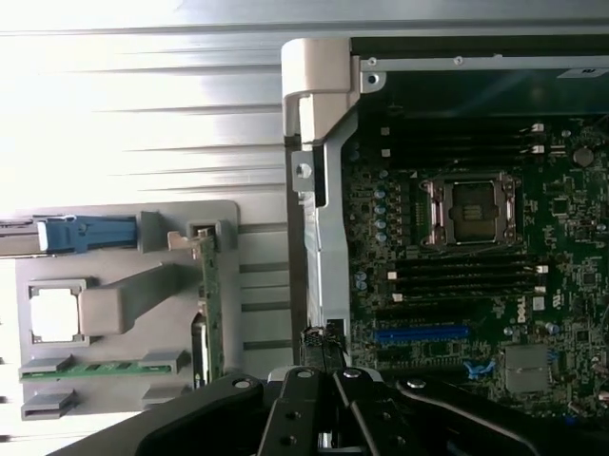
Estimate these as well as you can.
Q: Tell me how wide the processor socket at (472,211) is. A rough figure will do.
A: 0.08 metres
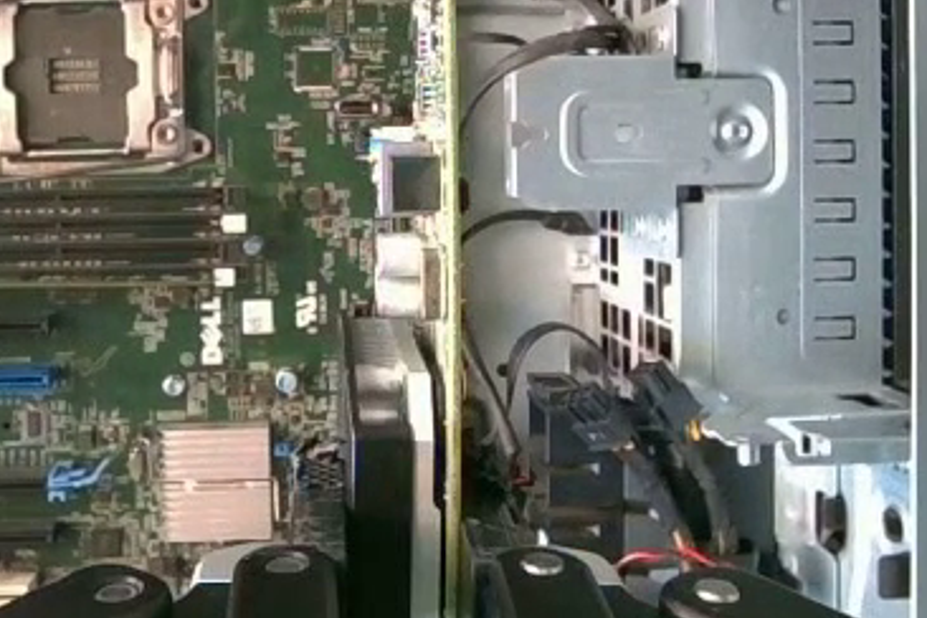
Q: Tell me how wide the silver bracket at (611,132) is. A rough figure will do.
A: 0.05 metres
